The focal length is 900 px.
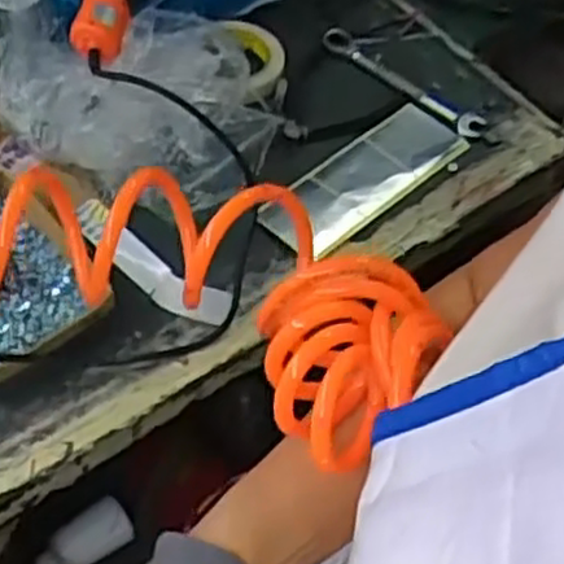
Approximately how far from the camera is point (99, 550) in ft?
3.471

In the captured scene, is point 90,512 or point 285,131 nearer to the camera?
point 285,131

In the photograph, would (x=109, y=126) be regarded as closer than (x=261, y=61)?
Yes

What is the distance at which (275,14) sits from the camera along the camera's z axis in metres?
1.061

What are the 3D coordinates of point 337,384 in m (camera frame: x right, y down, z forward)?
(0.023, 0.042, 0.368)

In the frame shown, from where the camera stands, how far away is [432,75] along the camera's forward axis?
102.6 centimetres

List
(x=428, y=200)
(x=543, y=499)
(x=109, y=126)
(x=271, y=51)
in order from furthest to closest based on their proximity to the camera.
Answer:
(x=271, y=51), (x=428, y=200), (x=109, y=126), (x=543, y=499)

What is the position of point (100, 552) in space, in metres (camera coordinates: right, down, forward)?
(-0.217, 0.324, 1.060)

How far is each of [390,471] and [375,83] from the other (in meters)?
0.765

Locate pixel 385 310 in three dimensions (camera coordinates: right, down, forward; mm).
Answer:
(45, 12, 389)

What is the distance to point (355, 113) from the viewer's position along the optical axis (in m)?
0.967

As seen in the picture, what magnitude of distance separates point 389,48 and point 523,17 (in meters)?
0.179

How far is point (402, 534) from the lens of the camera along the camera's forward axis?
27.3cm

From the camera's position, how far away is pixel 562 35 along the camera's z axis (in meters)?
1.460

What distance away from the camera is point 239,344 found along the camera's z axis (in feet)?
2.583

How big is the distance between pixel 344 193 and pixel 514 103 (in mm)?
244

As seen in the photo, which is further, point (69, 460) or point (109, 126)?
point (109, 126)

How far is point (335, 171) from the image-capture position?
0.920 meters

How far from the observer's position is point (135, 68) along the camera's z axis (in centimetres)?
84.7

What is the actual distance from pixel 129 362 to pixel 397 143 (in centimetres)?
38.2

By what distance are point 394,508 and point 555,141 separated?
0.763 meters

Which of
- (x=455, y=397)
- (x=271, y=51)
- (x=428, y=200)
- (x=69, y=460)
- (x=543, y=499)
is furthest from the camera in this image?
(x=271, y=51)

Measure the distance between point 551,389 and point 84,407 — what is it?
0.551m
